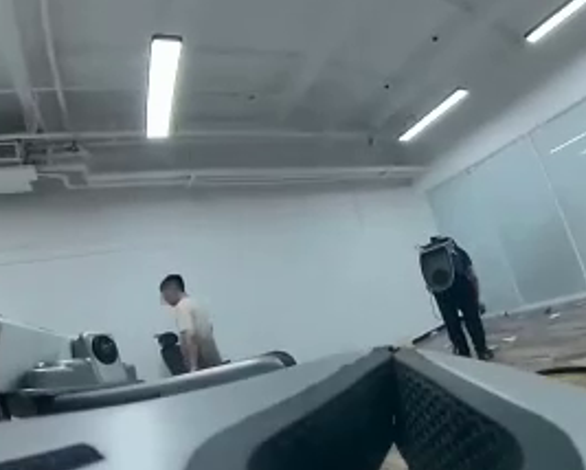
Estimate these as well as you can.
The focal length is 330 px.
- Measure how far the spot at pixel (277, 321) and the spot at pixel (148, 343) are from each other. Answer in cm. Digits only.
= 158
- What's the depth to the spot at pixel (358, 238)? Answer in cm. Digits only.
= 519
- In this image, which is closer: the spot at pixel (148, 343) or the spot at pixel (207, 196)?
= spot at pixel (148, 343)
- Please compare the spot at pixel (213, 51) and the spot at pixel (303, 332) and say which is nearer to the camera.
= spot at pixel (213, 51)
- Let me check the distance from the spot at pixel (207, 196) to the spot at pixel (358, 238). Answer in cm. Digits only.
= 234
